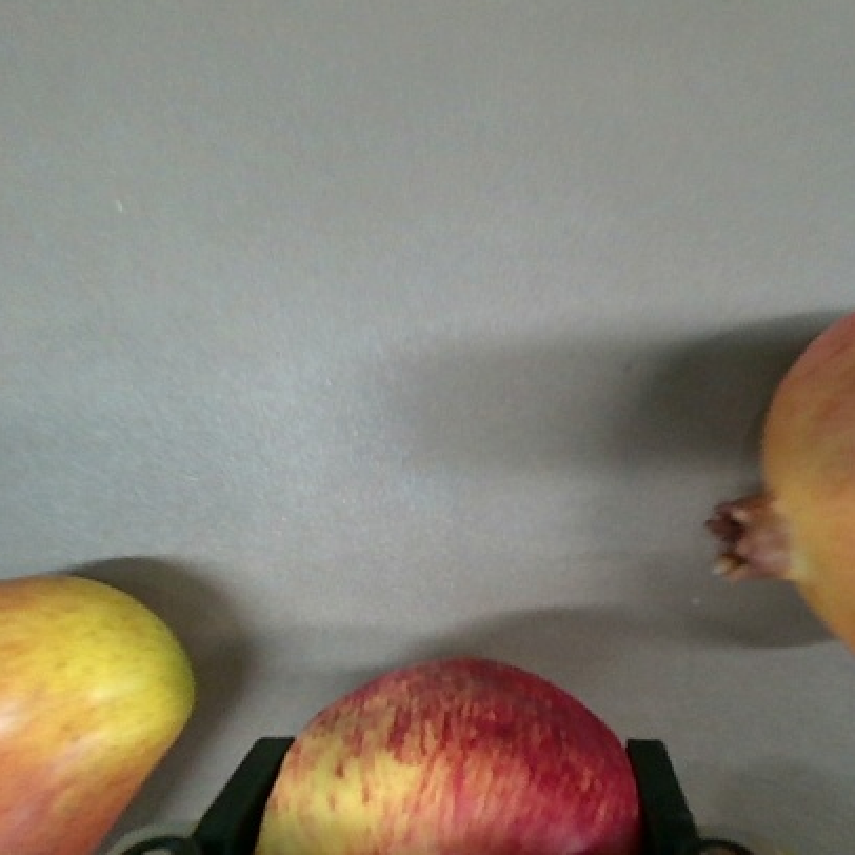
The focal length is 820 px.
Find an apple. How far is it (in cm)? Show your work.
Location: (443, 826)
Edges: (262, 825), (639, 825)
Size in pixels = 639 - 262 = 377 px
Physical size ≈ 5.9 cm
Depth = focal length × physical size / size in pixels = 820 × 5.9 / 377 = 12.8 cm
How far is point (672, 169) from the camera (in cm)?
18.1
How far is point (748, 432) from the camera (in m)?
0.184
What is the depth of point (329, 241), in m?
0.187
